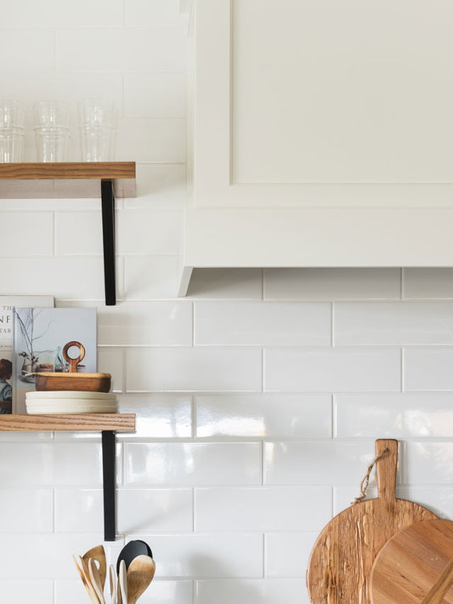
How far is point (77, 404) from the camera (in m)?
2.273
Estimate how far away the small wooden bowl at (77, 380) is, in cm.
231.2
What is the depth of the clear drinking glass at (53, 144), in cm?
240.4
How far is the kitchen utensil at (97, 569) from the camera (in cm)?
237.5
